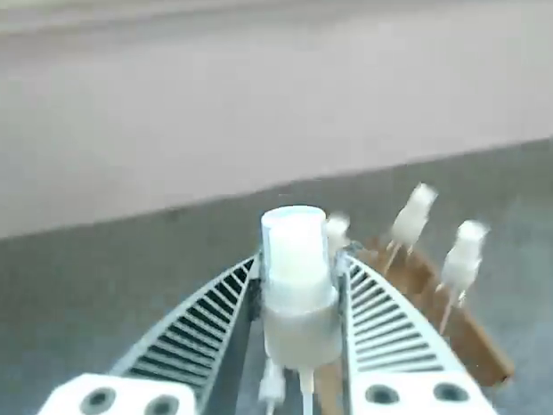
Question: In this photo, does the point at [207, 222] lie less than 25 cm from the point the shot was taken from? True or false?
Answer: False.

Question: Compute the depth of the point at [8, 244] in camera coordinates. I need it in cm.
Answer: 50.2 cm.

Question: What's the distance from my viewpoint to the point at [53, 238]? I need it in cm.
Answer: 50.5 cm.

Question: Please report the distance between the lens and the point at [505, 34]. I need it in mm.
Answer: 450 mm.

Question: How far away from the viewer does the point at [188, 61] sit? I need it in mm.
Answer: 406 mm.

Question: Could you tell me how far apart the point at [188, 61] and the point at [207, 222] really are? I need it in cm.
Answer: 19.6 cm.

